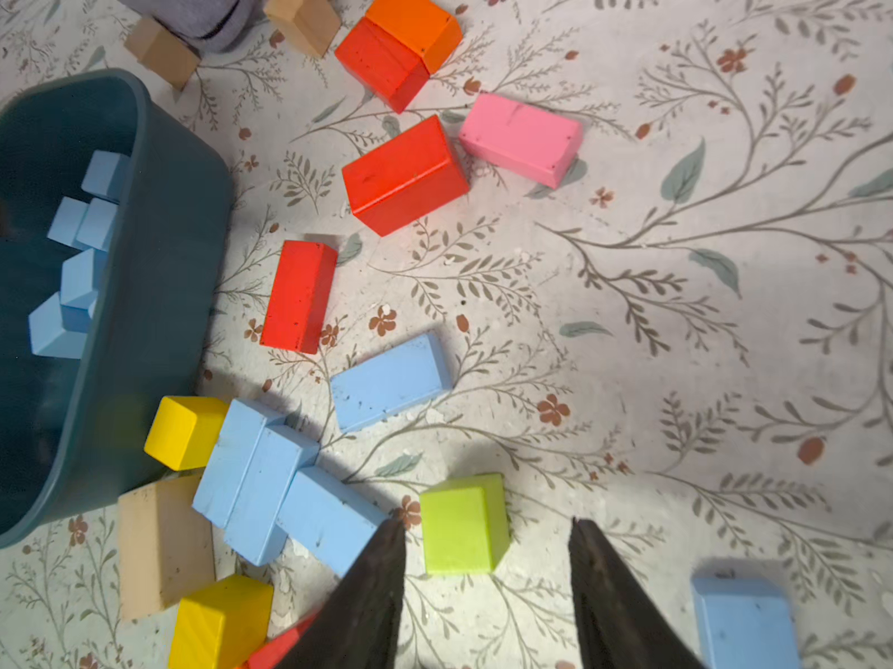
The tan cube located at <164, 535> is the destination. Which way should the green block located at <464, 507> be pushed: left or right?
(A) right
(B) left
(B)
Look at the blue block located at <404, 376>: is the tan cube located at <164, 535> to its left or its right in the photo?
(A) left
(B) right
(A)
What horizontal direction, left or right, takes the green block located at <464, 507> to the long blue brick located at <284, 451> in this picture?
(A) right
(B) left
(B)
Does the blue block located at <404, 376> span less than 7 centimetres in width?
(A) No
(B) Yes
(B)
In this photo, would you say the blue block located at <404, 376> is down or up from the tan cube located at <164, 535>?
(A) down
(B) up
(B)
